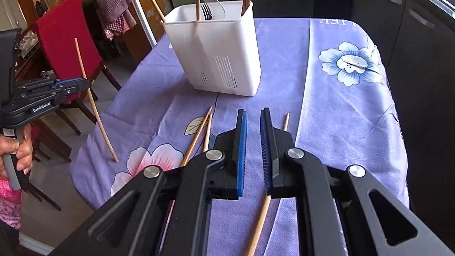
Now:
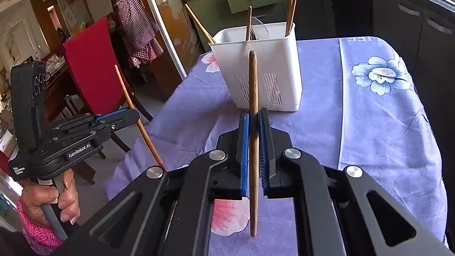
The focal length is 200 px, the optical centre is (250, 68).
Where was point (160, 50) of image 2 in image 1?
[133, 22]
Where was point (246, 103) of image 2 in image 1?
[204, 84]
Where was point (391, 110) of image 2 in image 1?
[357, 104]
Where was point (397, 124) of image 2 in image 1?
[362, 120]
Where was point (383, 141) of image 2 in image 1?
[344, 138]
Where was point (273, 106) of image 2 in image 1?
[228, 89]
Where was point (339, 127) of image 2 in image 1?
[297, 118]
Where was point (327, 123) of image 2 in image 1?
[284, 112]
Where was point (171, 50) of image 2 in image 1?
[143, 22]
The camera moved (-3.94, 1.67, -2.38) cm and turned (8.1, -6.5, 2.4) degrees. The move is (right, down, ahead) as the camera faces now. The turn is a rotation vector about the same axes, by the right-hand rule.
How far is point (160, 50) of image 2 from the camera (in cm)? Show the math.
Same point in image 1: (133, 22)
Lens distortion: too large to triangulate
Depth ≈ 139.4 cm
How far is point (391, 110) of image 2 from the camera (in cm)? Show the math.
Same point in image 1: (357, 104)
Lens distortion: too large to triangulate
Depth ≈ 29.1 cm
